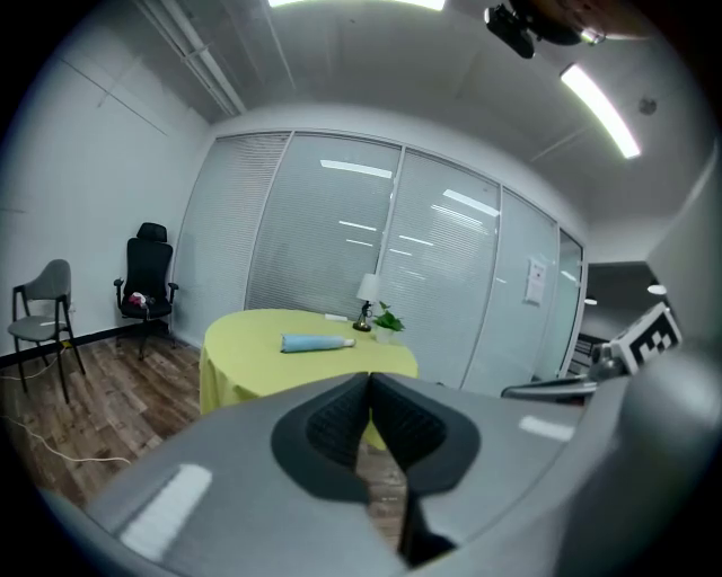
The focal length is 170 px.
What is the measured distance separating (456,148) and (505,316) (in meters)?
1.819

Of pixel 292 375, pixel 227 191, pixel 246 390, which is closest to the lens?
pixel 246 390

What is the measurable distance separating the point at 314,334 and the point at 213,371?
19.35 inches

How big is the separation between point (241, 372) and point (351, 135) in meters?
1.919

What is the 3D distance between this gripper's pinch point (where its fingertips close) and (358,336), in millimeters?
883

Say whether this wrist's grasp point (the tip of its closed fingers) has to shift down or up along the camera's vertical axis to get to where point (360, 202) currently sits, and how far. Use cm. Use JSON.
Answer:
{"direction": "up", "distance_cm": 78.0}

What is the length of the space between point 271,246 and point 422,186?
142.7 centimetres

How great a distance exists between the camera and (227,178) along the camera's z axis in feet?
4.151

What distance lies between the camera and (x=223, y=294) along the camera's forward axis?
4.356 feet

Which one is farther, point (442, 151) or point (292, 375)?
point (442, 151)

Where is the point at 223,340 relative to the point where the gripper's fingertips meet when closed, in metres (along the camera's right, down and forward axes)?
(-0.520, 0.139, 0.393)

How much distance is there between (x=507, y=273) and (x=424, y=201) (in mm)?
1098

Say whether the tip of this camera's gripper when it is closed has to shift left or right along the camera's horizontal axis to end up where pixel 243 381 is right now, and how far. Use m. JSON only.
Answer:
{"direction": "left", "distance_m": 0.320}

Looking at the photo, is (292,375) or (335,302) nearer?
(292,375)

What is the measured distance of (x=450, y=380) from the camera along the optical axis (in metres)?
1.445

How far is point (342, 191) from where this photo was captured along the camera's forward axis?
1329 mm

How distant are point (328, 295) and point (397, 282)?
573 millimetres

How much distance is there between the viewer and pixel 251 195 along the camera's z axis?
50.85 inches

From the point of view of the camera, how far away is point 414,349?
1.412 m

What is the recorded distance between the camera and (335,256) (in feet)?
4.442

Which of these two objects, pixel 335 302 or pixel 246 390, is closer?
pixel 246 390

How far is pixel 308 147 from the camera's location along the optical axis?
4.239 feet

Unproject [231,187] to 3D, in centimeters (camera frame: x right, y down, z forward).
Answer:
(-130.0, -99.3, 127.5)

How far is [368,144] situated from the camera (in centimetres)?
131.6

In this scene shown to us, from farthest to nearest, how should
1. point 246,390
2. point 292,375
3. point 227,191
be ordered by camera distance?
point 227,191 → point 292,375 → point 246,390

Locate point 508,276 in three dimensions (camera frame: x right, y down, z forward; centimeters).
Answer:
(145.4, -11.9, 142.1)

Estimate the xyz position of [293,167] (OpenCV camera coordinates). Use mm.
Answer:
(-643, -1109, 1297)
